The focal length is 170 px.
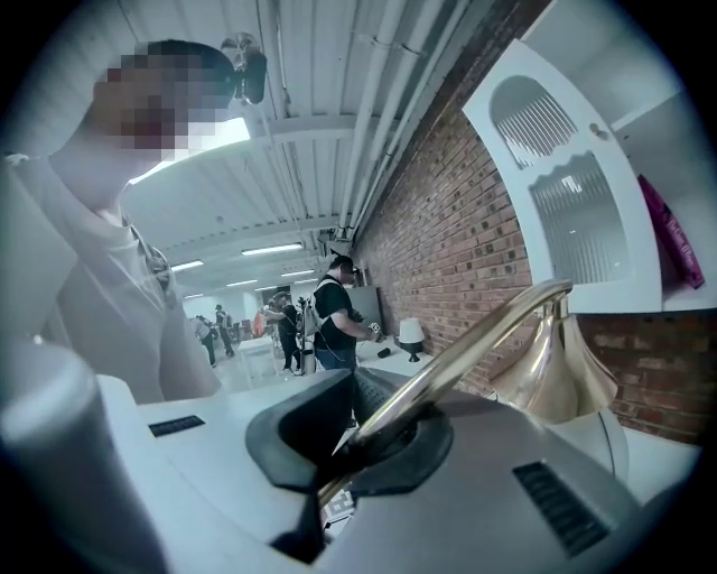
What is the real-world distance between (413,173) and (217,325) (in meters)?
4.449

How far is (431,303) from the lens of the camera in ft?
4.292

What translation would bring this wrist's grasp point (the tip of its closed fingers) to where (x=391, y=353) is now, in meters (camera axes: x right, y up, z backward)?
(0.400, -0.681, -1.543)

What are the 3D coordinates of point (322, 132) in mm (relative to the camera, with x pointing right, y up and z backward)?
(-266, 1268, -1129)

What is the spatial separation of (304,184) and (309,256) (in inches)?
64.48

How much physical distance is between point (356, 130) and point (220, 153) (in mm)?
1189

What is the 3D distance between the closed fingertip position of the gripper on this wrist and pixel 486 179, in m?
1.022

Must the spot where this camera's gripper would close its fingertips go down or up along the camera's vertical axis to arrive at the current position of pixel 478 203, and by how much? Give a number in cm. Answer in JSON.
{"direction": "up", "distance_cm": 47.3}

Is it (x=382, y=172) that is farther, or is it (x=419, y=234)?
(x=382, y=172)

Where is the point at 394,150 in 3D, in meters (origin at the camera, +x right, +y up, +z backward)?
(0.371, 1.191, -1.264)

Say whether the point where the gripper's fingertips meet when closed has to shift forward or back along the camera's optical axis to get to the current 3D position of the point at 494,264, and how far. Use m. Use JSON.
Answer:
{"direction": "forward", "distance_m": 0.593}

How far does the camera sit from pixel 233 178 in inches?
60.12

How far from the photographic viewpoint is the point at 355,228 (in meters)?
2.721

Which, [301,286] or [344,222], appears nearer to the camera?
[344,222]

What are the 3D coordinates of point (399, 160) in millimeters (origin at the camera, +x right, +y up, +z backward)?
(439, 1175, -1381)

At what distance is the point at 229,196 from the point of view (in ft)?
5.826

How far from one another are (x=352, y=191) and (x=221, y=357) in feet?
14.224

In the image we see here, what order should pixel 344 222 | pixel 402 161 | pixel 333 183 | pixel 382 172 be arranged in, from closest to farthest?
pixel 402 161, pixel 382 172, pixel 333 183, pixel 344 222

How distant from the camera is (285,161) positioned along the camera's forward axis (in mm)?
1549

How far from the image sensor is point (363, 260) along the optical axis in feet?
10.691

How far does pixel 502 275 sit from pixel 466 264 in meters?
0.246

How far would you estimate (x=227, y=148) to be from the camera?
0.993 meters

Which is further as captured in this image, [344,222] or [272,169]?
[344,222]

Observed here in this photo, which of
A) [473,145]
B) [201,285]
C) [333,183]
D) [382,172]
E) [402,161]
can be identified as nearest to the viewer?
[473,145]

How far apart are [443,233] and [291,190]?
199.1 centimetres

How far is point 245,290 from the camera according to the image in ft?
10.600

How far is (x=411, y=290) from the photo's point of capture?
162.0cm
